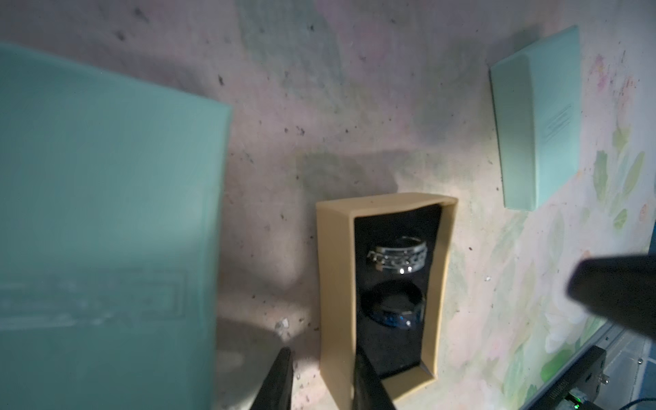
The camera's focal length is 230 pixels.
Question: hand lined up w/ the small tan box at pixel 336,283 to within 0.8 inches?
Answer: no

